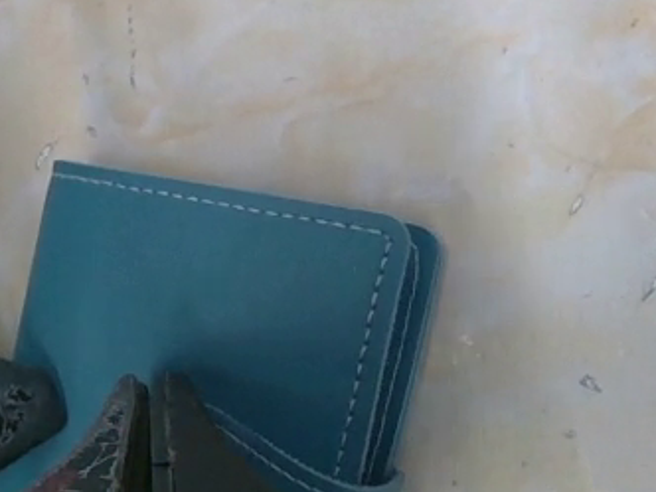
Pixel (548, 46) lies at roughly 15.5 cm from the camera.
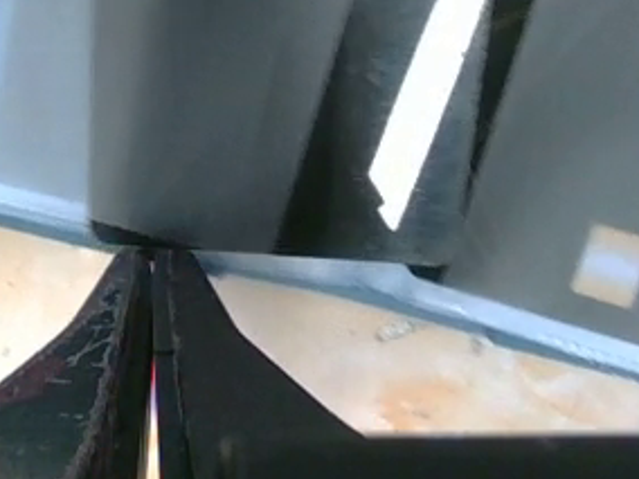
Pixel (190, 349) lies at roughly 10.1 cm from the camera.
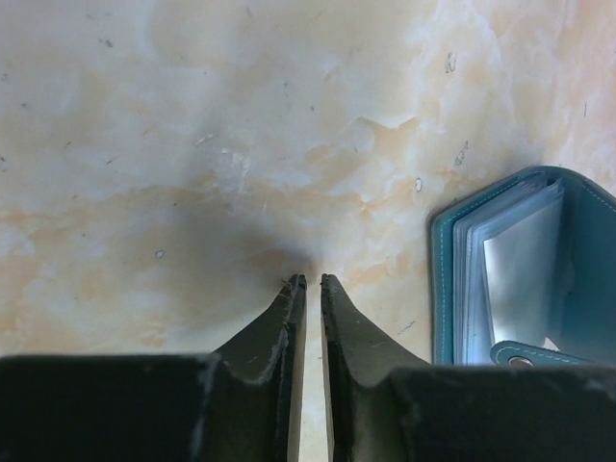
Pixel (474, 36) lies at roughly 15.7 cm from the camera.
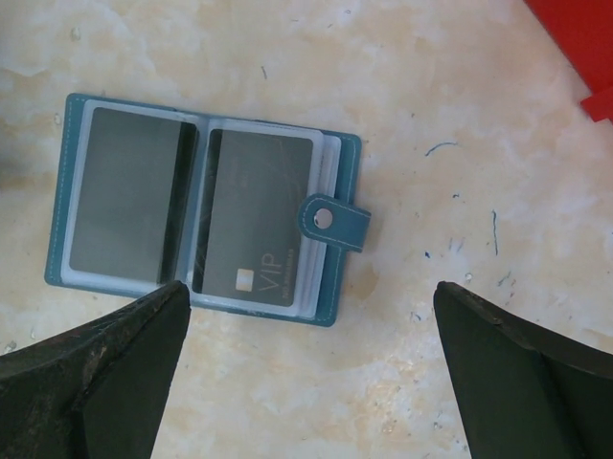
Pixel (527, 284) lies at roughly 22.1 cm from the camera.
